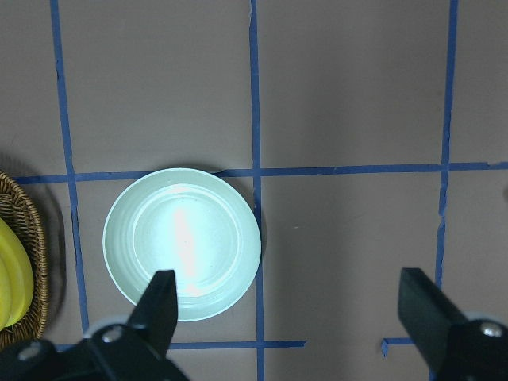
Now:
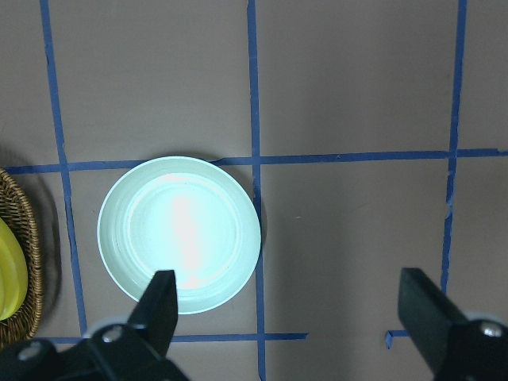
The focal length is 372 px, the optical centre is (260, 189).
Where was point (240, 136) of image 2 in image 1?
[241, 149]
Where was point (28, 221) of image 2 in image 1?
[35, 230]
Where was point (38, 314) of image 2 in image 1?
[43, 321]
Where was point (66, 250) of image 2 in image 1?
[71, 258]
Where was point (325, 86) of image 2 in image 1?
[323, 102]
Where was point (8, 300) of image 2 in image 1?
[14, 307]
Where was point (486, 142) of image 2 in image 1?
[476, 156]
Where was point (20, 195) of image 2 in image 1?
[28, 204]
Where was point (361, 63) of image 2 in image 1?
[357, 80]
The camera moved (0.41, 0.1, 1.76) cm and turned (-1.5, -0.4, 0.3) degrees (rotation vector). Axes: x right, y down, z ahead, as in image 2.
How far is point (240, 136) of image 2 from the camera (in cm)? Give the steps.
Same point in image 1: (241, 149)
Lens distortion: small
Corrected for the turn = (241, 149) rotated by (1.5, 0.4, -0.3) degrees = (243, 139)
Parallax in x = 243 - 240 = 3 px, too small to triangulate
Depth by eye ≈ 44.8 cm
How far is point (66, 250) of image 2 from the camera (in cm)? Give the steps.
Same point in image 1: (71, 258)
Lens distortion: small
Corrected for the turn = (71, 258) rotated by (1.5, 0.4, -0.3) degrees = (75, 249)
Parallax in x = 75 - 66 = 9 px, too small to triangulate
Depth by eye ≈ 47.6 cm
